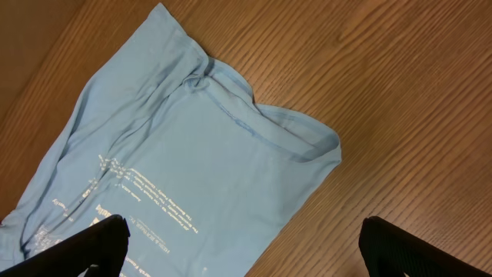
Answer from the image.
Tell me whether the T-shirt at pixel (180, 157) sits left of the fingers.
Yes.
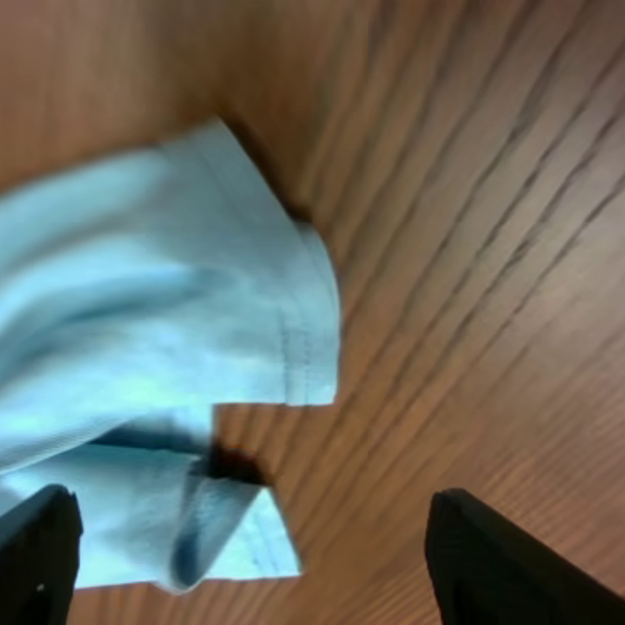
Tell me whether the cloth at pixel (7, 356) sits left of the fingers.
Yes.
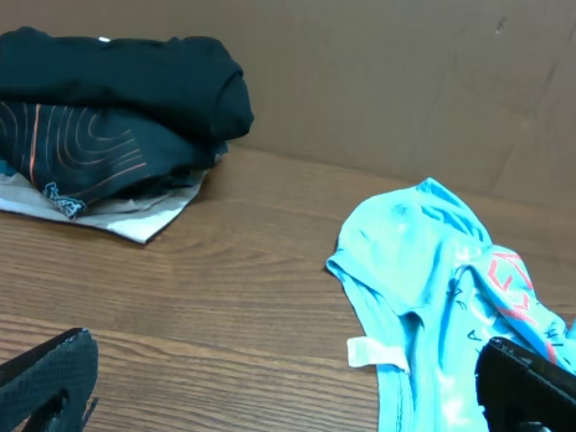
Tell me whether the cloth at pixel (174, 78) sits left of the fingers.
Yes.
